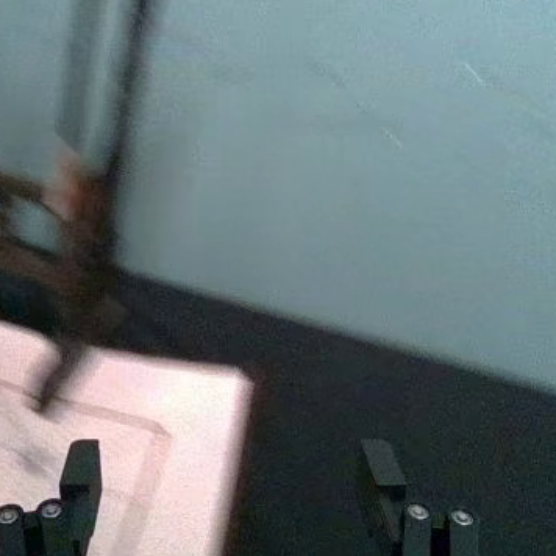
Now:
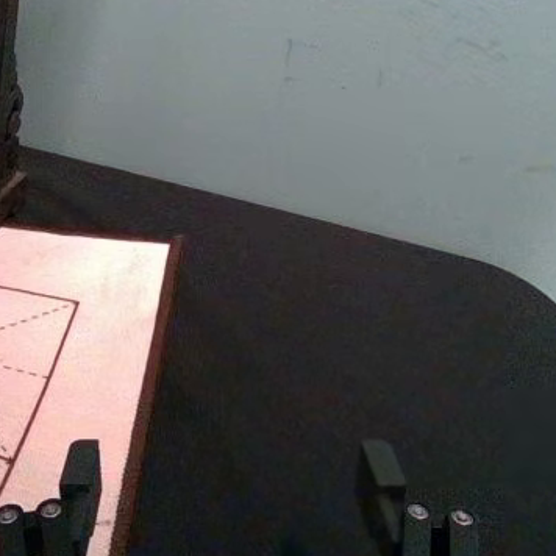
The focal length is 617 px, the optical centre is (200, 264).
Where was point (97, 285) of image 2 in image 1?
[184, 415]
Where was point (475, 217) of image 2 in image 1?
[545, 346]
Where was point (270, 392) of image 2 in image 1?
[337, 525]
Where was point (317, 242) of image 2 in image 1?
[387, 368]
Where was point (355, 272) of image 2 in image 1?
[423, 400]
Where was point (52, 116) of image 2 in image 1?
[146, 246]
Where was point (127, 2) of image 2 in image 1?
[215, 153]
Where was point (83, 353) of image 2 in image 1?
[169, 479]
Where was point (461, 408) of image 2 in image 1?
[526, 549]
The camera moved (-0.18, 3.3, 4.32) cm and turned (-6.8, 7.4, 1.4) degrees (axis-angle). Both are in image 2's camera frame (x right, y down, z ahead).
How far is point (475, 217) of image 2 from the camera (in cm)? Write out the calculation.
Same point in image 1: (545, 346)
Lens distortion: small
Without the rotation = (545, 346) rotated by (6.8, -7.4, -1.4) degrees = (446, 263)
Parallax in y = 263 - 217 = 46 px
Pixels from centre = 263 - 264 = -1 px
Depth = (focal length * move down - pixels from centre * move ahead) / parallax = (617 * 3.3 - (-1) * 4.32) / 46 = (2036.1 - (-4.32)) / 46 = 2040.42 / 46 = 44.4 cm
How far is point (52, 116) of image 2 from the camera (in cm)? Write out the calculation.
Same point in image 1: (146, 246)
Lens distortion: small
Without the rotation = (146, 246) rotated by (6.8, -7.4, -1.4) degrees = (62, 173)
Parallax in y = 173 - 116 = 57 px
Pixels from centre = 173 - 264 = -91 px
Depth = (focal length * move down - pixels from centre * move ahead) / parallax = (617 * 3.3 - (-91) * 4.32) / 57 = (2036.1 - (-393.12)) / 57 = 2429.22 / 57 = 42.6 cm
